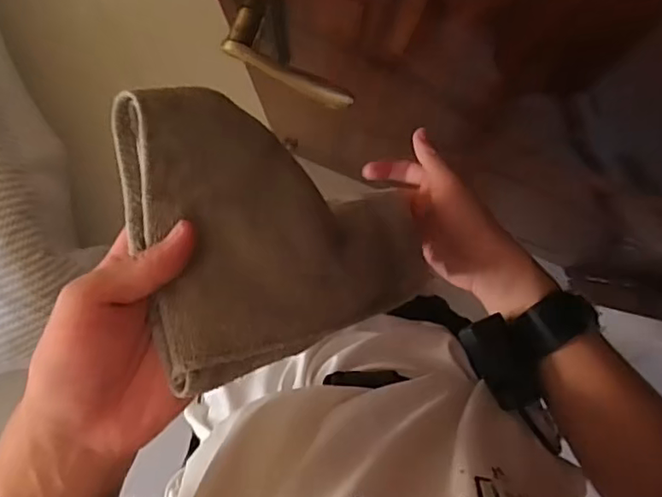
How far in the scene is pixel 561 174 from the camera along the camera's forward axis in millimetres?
1328

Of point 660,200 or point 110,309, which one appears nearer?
point 110,309

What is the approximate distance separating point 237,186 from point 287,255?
0.150 feet

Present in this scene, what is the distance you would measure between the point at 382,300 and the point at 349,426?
0.083 metres

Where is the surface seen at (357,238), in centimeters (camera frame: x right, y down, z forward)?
(1.8, -0.7, 39.0)

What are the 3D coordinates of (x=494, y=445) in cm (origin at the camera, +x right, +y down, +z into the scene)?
(9.8, 11.7, 35.3)

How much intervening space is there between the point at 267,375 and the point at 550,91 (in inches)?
42.19

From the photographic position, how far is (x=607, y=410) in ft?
1.371

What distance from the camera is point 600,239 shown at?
1.262m

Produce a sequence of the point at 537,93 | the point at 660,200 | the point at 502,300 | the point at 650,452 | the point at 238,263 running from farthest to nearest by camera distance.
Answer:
the point at 537,93
the point at 660,200
the point at 502,300
the point at 650,452
the point at 238,263

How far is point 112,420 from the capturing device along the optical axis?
0.978 feet

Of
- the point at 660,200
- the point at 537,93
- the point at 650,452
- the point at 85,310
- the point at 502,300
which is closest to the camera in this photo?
the point at 85,310

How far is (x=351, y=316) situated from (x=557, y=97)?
1123 millimetres

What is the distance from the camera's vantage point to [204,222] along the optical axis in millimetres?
313

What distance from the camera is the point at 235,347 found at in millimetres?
299

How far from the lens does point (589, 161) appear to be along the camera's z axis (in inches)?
49.80

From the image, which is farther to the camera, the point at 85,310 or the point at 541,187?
the point at 541,187

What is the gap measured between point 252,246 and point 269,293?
0.027m

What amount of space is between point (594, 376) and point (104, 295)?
0.337 m

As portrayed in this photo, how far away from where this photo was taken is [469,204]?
1.565ft

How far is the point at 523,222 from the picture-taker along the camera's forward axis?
1.436 m

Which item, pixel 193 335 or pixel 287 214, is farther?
pixel 287 214

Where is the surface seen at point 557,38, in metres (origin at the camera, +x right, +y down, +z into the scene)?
(0.501, -0.465, 1.261)
